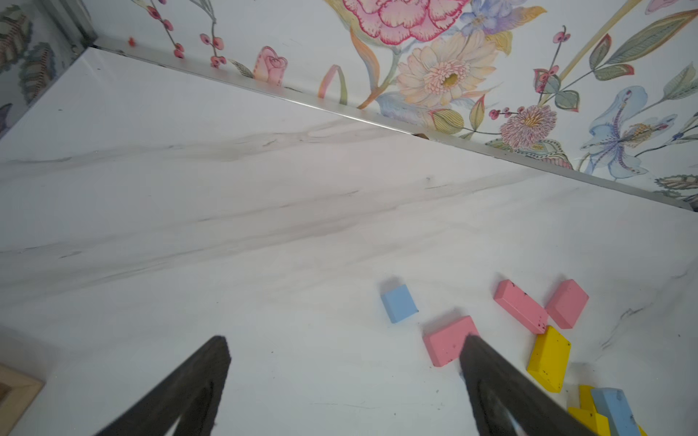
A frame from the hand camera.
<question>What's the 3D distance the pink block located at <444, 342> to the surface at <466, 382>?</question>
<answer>0.192 metres.</answer>
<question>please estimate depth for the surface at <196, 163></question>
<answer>0.298 metres.</answer>
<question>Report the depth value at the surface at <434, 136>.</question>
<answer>0.431 metres.</answer>
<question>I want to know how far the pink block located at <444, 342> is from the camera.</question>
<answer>0.261 metres.</answer>
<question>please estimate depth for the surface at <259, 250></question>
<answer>0.271 metres.</answer>
